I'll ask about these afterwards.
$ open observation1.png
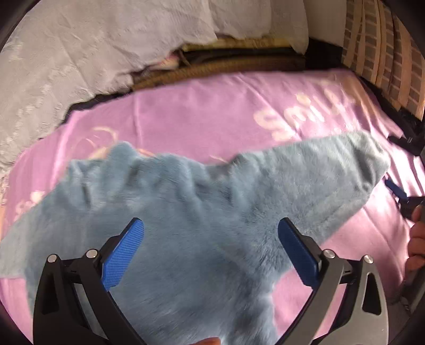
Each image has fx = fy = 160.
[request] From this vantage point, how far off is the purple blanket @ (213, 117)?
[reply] 10.0 inches
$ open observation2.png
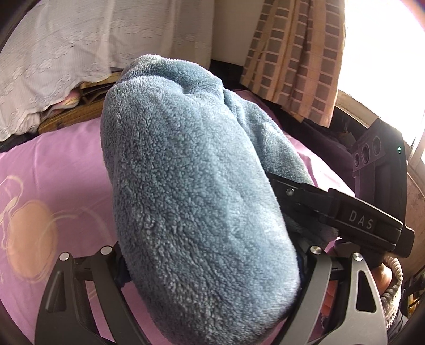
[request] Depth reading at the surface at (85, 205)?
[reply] 7.8 inches
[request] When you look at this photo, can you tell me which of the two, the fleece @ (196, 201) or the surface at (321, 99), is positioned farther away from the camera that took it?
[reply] the surface at (321, 99)
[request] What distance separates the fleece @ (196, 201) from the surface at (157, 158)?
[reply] 0.9 inches
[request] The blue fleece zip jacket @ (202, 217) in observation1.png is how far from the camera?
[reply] 5.9 inches
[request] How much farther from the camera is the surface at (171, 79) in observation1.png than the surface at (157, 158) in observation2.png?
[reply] 15.2 inches
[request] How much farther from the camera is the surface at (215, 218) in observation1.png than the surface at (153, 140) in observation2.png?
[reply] 3.2 inches
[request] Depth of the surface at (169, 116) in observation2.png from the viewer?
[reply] 2.7 inches
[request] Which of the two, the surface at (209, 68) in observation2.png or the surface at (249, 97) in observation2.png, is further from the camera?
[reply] the surface at (209, 68) in observation2.png
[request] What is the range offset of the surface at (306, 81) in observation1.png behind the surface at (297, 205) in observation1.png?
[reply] 5.6 inches
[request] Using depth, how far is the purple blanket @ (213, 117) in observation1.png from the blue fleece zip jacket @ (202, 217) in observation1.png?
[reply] 6.7 inches
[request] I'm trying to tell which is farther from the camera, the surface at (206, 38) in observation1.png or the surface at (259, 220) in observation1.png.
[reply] the surface at (206, 38) in observation1.png
